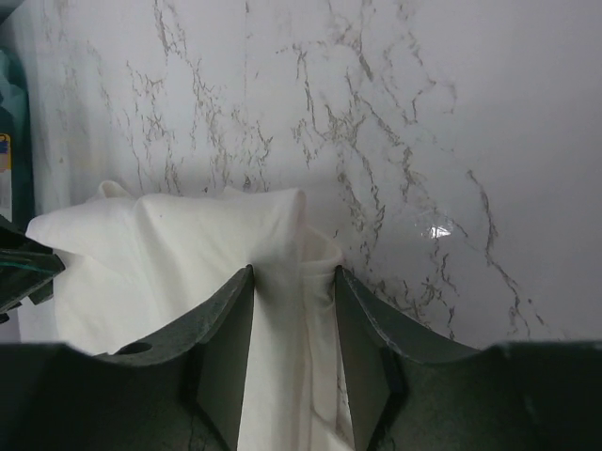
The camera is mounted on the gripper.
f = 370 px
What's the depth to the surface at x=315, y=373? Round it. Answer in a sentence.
The distance between the lens and the surface at x=315, y=373 is 16 cm.
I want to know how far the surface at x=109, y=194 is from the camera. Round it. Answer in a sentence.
The camera depth at the surface at x=109, y=194 is 28 cm.
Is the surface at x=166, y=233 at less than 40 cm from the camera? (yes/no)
yes
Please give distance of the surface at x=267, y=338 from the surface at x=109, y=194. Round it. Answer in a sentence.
Going straight from the surface at x=267, y=338 to the surface at x=109, y=194 covers 20 cm.
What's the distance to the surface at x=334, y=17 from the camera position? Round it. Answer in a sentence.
The camera depth at the surface at x=334, y=17 is 14 cm.
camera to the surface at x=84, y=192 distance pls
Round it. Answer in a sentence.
Seen from the camera, the surface at x=84, y=192 lies at a depth of 34 cm.
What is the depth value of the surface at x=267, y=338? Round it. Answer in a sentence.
The photo places the surface at x=267, y=338 at a depth of 15 cm.
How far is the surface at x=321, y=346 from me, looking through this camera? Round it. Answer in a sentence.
The distance between the camera and the surface at x=321, y=346 comes out to 15 cm.
